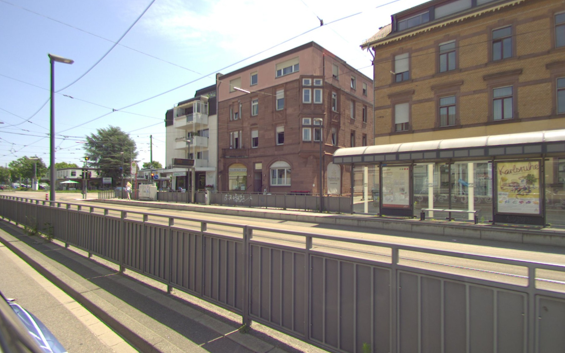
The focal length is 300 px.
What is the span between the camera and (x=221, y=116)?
119 feet

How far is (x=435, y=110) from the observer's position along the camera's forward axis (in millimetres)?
21210

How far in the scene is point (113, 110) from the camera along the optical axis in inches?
635

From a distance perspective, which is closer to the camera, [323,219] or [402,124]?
[323,219]

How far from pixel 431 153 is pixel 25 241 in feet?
40.3

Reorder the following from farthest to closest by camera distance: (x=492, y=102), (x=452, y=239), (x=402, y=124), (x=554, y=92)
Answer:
(x=402, y=124) > (x=492, y=102) > (x=554, y=92) > (x=452, y=239)

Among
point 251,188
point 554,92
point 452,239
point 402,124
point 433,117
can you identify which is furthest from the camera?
point 251,188

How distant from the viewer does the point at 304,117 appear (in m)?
27.7

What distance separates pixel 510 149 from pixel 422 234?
358cm

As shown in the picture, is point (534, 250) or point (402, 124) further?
point (402, 124)

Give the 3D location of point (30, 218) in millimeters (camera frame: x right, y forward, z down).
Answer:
(-7311, 8665, 1185)

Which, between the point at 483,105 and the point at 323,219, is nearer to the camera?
the point at 323,219

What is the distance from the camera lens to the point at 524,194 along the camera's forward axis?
10.4m

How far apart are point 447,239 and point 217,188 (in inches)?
1176

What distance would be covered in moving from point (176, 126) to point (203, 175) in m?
7.35

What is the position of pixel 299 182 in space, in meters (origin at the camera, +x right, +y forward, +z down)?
(1.57, 28.52, 0.56)

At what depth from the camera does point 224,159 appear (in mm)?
33236

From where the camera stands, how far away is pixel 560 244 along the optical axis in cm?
811

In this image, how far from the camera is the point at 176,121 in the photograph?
39.3m

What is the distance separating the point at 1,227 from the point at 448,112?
2417cm

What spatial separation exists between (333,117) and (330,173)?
5.48 meters

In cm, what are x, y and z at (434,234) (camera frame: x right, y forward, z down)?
(496, 1004, 185)

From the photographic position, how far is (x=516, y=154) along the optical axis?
9131 millimetres
